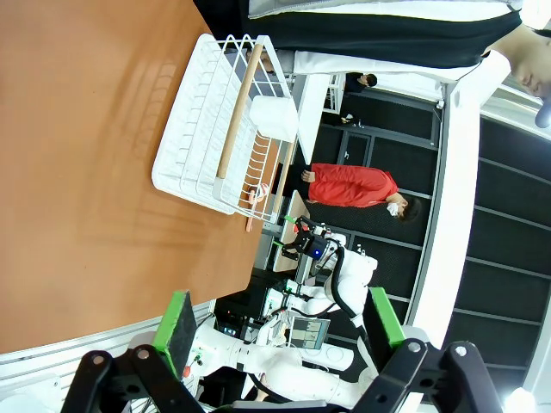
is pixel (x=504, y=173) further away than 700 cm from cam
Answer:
Nope
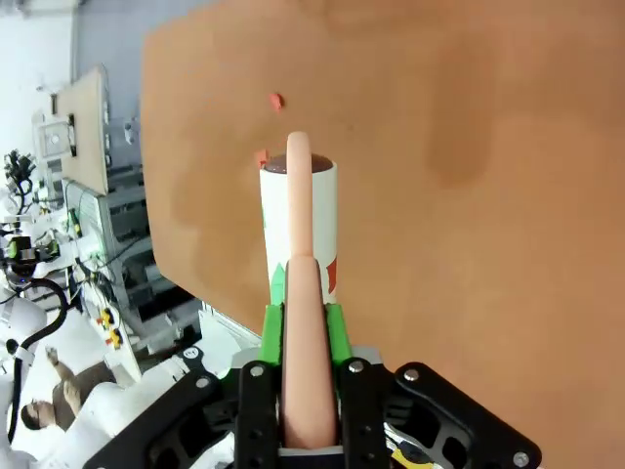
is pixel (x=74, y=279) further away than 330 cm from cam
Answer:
Nope
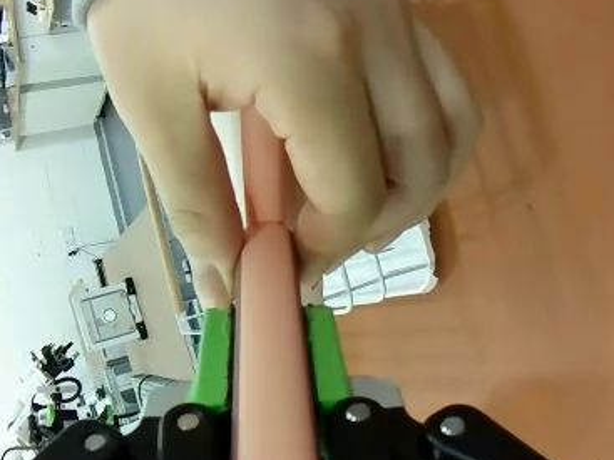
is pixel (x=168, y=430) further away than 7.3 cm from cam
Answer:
Yep
